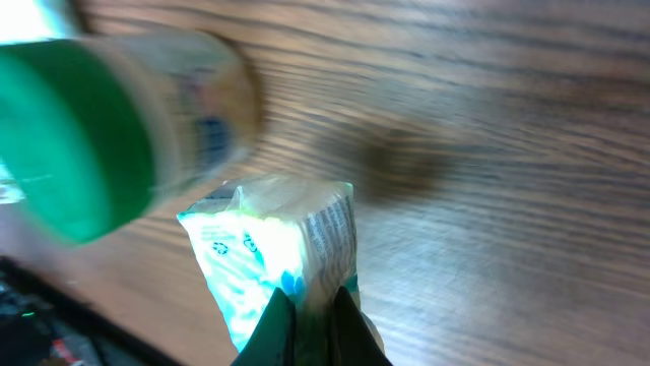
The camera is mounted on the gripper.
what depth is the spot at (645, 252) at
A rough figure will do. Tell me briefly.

Somewhere near 110 mm.

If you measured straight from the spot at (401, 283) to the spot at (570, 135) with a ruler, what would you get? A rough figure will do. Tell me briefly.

I'd say 96 mm.

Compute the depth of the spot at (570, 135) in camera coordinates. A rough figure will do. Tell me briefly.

That's 105 mm.

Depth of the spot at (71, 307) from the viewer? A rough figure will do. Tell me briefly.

Roughly 403 mm from the viewpoint.

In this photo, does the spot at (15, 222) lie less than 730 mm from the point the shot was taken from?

Yes.

